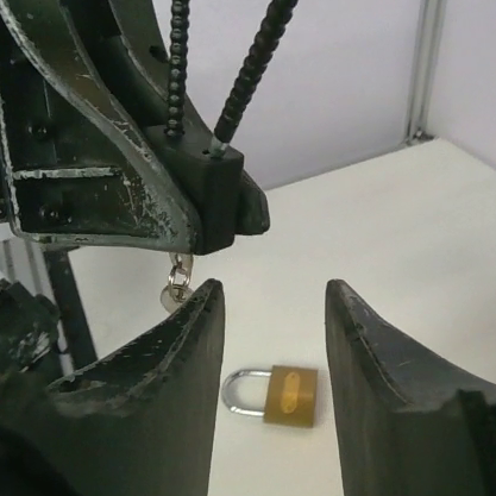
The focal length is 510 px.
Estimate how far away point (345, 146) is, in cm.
100.0
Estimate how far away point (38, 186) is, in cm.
18.1
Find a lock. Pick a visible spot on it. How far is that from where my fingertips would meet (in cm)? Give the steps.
Where the fingertips would meet: at (272, 290), depth ≈ 14.9 cm
Lock: at (290, 401), depth ≈ 52.3 cm
Forward = object depth - fingertip depth = 52.3 - 14.9 = 37.4 cm
Right of the fingertips ≈ 1.6 cm
Down from the fingertips ≈ 15.8 cm
Total distance = √(forward² + right² + down²) = √(37.4² + 1.6² + 15.8²) = 40.6 cm
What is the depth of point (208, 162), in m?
0.142
